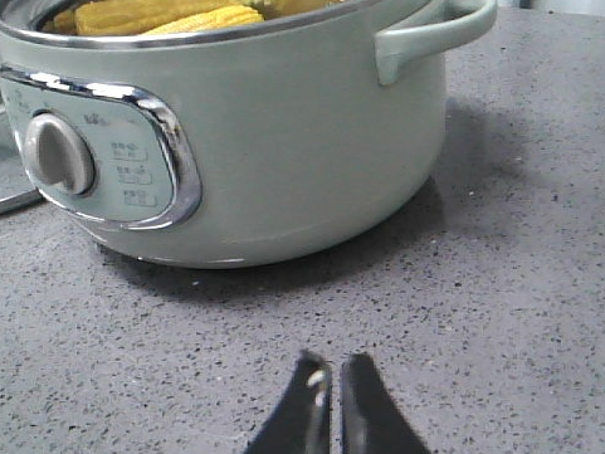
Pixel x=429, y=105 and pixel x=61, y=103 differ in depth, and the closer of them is pixel x=61, y=103.
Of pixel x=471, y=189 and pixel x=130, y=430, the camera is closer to pixel x=130, y=430.
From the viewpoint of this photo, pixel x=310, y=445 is 8 cm away.
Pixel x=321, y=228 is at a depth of 30 cm.
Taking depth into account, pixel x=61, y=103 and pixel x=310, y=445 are 24 cm apart.
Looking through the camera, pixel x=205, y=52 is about 25 cm away.
